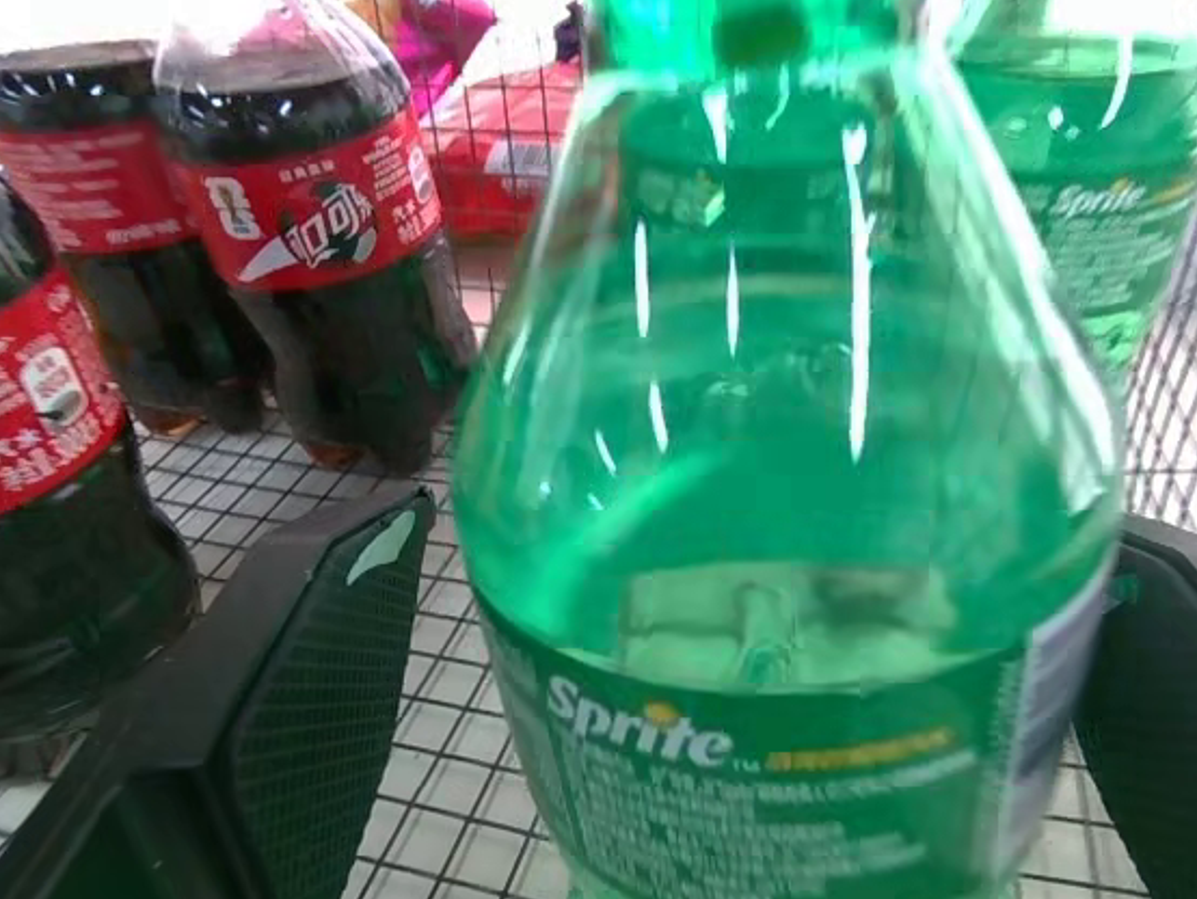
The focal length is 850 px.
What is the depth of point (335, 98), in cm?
20.8
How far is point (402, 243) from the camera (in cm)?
23.2
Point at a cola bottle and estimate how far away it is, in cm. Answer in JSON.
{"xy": [286, 109], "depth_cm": 20.2}
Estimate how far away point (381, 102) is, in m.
0.216
